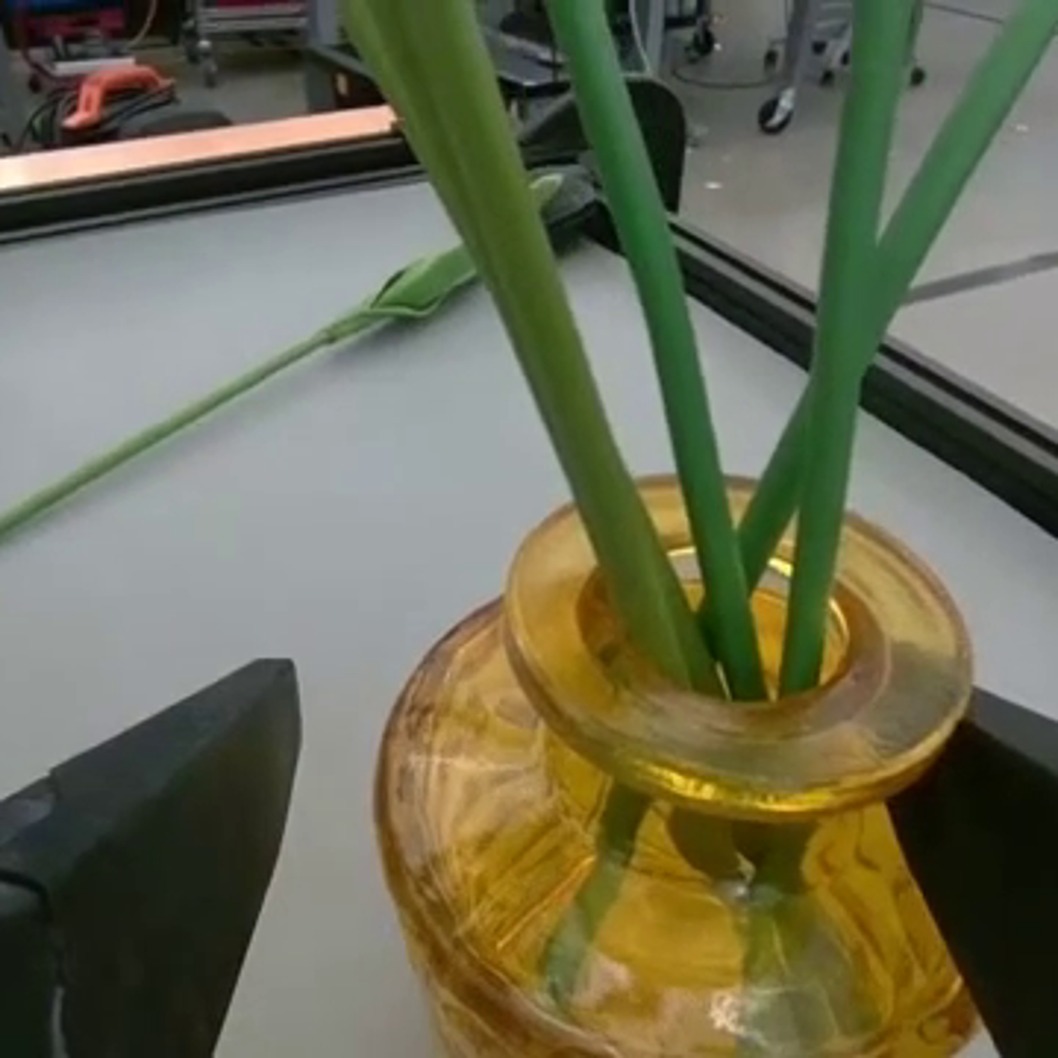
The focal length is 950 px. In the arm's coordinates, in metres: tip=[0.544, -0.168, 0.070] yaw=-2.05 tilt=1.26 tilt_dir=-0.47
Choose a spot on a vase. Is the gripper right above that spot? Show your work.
Vase: pixel (677, 794)
Where the gripper would land: (596, 695)
Offset right in the picture ~ 0.005 m
Offset up in the picture ~ -0.022 m
Picture right, in the arm's axes = (cos(yaw), sin(yaw)) = (cos(-2.05), sin(-2.05)) = (-0.461, -0.887)
Picture up, in the arm's axes = (-sin(yaw), cos(yaw)) = (0.887, -0.461)
Move = offset right * picture right + offset up * picture up = 0.005 * (-0.461, -0.887) + (-0.022) * (0.887, -0.461) = (-0.022, 0.006) m
Goal = tip + move = (0.544, -0.168) + (-0.022, 0.006) = (0.522, -0.162) m
Length of the move = sqrt((-0.022)**2 + 0.006**2) = 0.023 m
Lined up (within 0.02 m)? 0.023 >= 0.02, so no
